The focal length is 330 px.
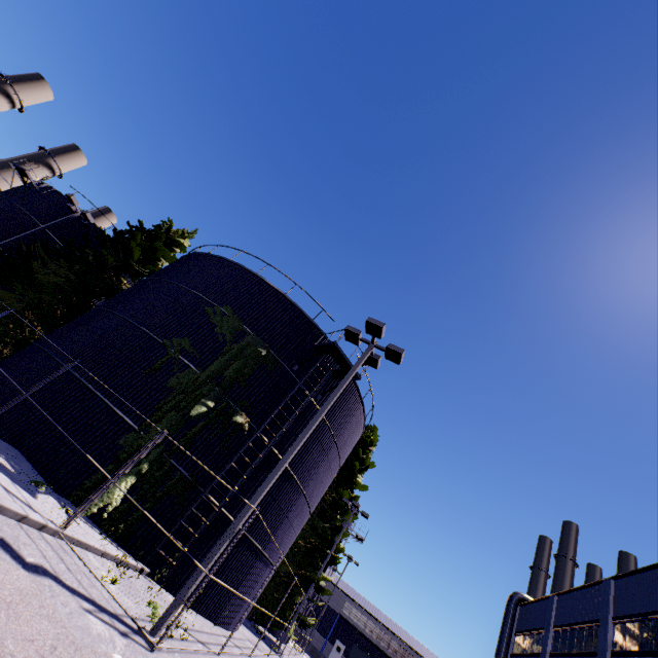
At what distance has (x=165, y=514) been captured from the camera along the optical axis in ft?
39.6

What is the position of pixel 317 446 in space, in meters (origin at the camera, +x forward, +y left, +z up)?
(17.17, 0.62, -6.14)

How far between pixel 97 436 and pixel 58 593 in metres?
7.41

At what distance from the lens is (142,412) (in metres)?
12.9

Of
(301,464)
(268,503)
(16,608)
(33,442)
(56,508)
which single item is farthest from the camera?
(301,464)

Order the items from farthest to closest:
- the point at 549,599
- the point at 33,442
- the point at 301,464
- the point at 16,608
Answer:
the point at 549,599
the point at 301,464
the point at 33,442
the point at 16,608

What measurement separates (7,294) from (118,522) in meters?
16.3

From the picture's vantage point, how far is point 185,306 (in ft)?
53.3

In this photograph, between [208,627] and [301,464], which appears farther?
[301,464]

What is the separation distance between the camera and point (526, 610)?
103 ft

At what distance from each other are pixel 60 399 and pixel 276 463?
8.98 m

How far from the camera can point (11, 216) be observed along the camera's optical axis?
24750 mm

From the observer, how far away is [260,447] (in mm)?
14742

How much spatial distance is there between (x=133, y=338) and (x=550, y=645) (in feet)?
121

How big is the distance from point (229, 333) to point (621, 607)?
28481 mm

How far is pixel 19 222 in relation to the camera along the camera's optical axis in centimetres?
2462

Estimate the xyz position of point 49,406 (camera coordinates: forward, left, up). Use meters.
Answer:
(12.41, 10.53, -2.93)

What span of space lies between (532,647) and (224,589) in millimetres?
30681

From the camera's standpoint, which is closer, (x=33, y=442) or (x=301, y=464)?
(x=33, y=442)

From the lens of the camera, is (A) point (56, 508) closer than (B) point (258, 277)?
Yes

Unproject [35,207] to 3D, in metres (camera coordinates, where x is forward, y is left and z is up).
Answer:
(25.75, 22.97, 9.54)

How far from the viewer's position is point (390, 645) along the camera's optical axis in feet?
158

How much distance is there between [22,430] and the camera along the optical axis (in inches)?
463
